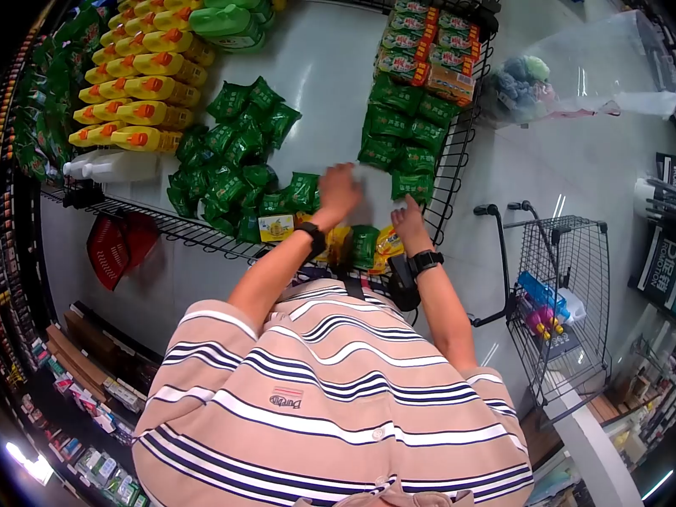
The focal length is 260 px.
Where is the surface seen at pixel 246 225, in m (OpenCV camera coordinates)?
(-0.246, -0.075, 0.667)

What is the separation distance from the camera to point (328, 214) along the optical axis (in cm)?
49.2

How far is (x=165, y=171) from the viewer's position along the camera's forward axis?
0.644m

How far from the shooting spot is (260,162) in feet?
2.094

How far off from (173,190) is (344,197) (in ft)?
1.670

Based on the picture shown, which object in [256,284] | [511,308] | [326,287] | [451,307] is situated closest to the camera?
[256,284]

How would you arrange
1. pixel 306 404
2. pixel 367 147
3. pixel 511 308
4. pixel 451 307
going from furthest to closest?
1. pixel 511 308
2. pixel 367 147
3. pixel 451 307
4. pixel 306 404

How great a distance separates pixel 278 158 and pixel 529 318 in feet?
3.781

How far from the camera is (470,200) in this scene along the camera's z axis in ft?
4.291

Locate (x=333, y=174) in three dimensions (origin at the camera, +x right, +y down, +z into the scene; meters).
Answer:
(-0.009, -0.165, 0.529)

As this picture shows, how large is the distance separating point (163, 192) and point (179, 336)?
607 millimetres

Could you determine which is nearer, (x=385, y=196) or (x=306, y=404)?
(x=306, y=404)

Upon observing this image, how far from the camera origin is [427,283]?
0.463m

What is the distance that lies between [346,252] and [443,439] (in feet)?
1.807

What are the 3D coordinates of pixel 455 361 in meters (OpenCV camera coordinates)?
(0.183, 0.169, 0.351)

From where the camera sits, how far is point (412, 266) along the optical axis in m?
0.484

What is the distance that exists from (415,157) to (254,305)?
0.487 meters

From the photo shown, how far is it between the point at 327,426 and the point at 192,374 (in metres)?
0.128

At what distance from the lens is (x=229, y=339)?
0.250m

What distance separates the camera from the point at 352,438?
0.169 m

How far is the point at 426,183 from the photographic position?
0.598 meters

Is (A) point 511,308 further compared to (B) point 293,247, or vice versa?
(A) point 511,308
